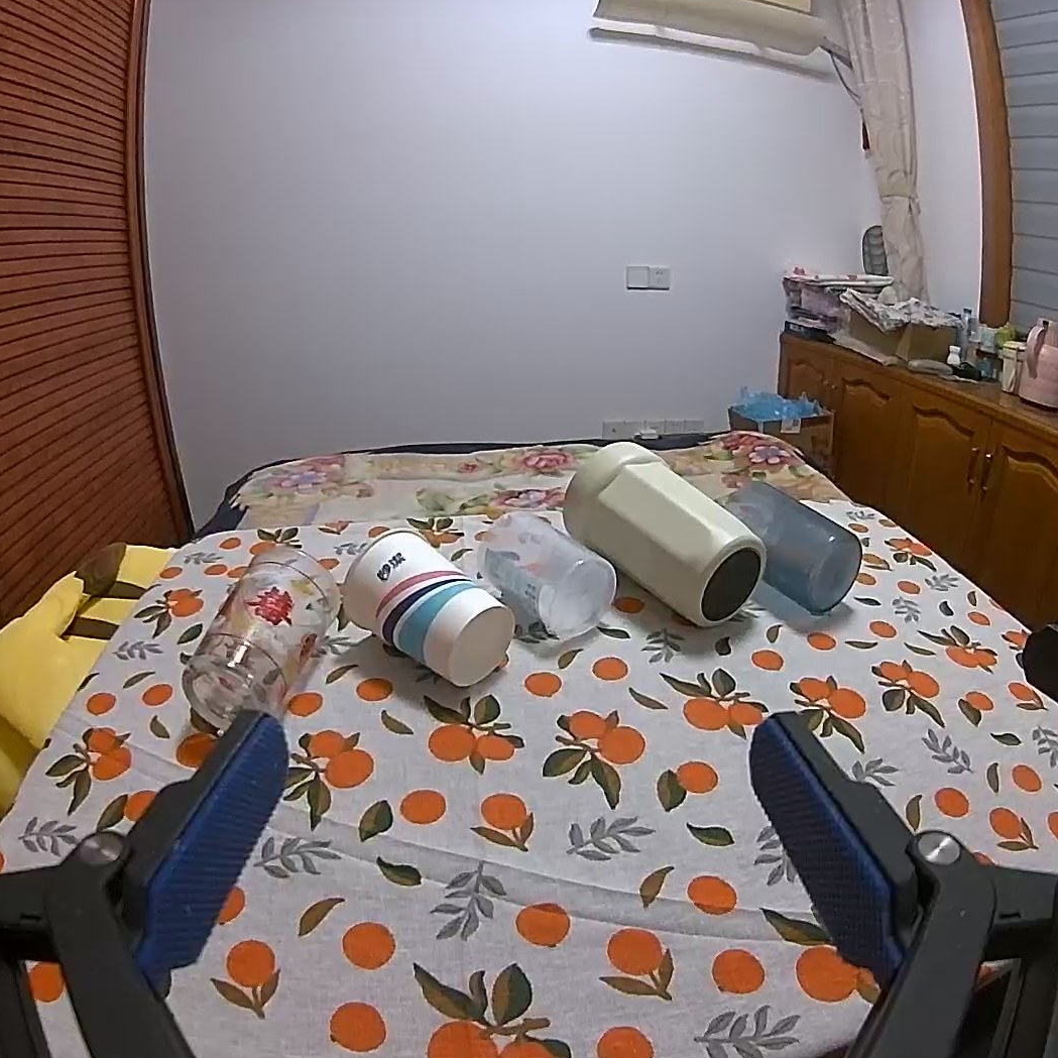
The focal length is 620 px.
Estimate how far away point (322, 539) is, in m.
0.523
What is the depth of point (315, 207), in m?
1.883
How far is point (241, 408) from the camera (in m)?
2.173
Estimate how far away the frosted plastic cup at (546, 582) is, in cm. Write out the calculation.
Real size ~ 9.1 cm
Edge pixels: (485, 541), (599, 618)
Apparent size = sqrt((599 - 485)**2 + (618 - 541)**2) = 138 px
Distance = focal length * real size / apparent size = 620 * 9.1 / 138 = 40.9 cm
